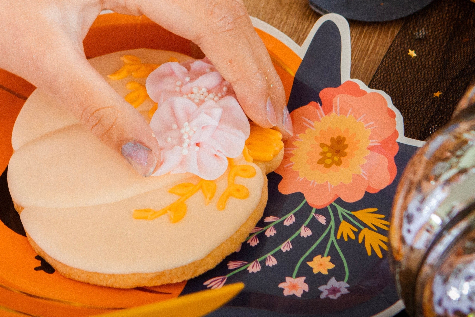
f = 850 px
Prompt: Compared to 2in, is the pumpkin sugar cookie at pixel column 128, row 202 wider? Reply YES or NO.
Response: YES.

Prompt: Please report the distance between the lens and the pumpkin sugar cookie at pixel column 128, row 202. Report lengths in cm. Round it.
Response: 22

